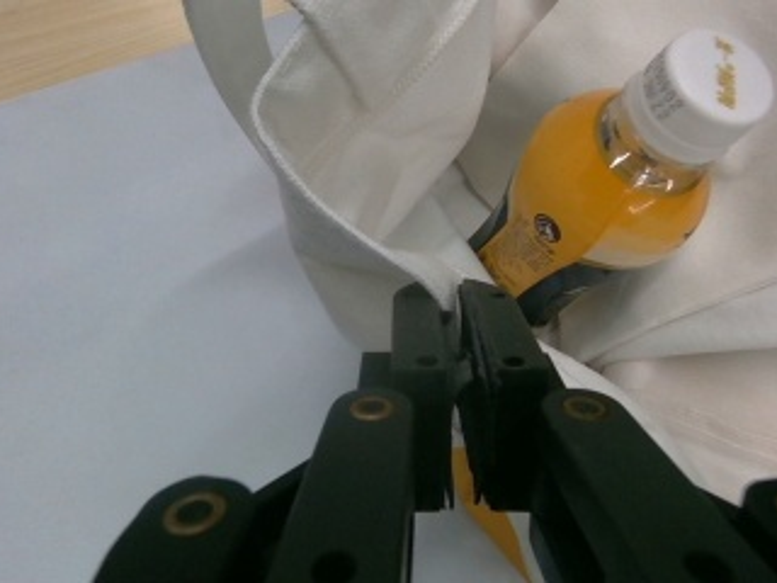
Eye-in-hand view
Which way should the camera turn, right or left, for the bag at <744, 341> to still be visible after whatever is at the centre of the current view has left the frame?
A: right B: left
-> A
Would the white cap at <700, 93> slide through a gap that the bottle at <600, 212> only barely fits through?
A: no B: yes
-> B
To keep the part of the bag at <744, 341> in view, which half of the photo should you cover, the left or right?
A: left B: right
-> A
